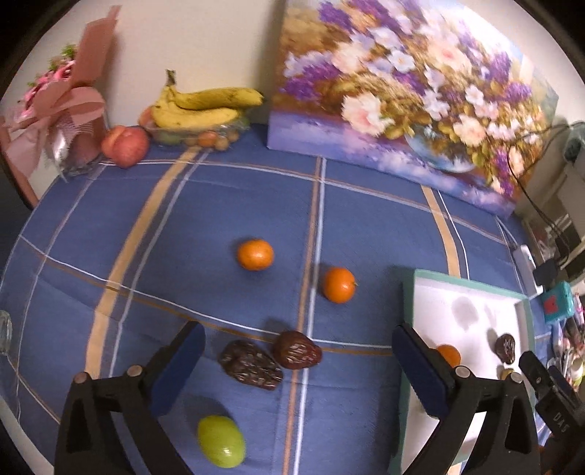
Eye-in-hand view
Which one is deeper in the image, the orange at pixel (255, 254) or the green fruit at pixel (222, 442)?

The orange.

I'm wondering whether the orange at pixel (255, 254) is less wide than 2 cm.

No.

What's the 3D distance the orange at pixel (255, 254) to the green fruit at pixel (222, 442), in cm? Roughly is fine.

17 cm.

